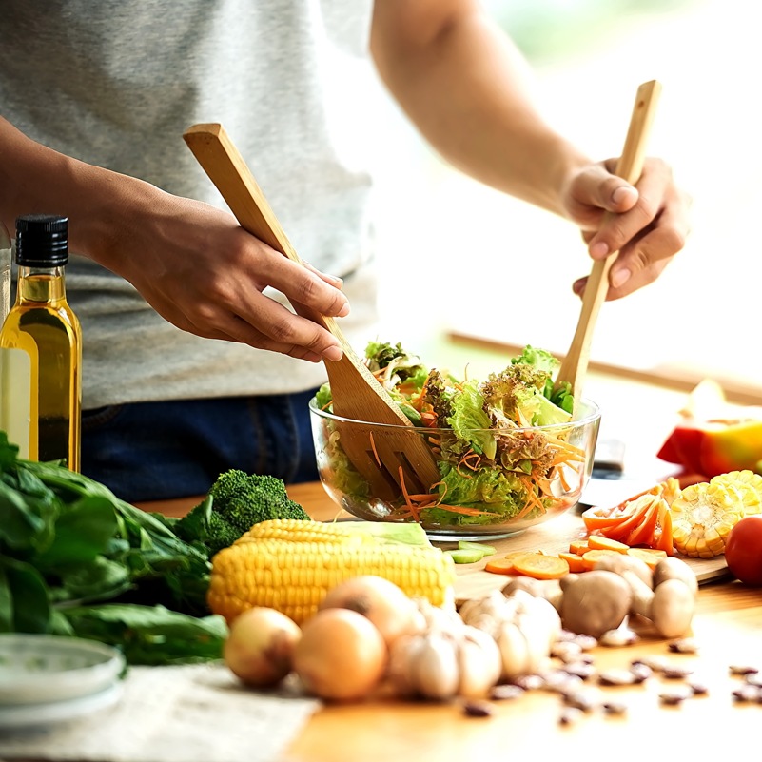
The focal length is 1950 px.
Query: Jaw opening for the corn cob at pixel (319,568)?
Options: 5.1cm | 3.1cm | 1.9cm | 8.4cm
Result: 5.1cm
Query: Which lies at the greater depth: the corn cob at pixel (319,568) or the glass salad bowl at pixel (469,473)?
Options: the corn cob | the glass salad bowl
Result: the glass salad bowl
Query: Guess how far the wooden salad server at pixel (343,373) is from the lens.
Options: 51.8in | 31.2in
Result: 51.8in
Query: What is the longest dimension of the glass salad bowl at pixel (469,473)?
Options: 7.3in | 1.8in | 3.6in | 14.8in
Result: 7.3in
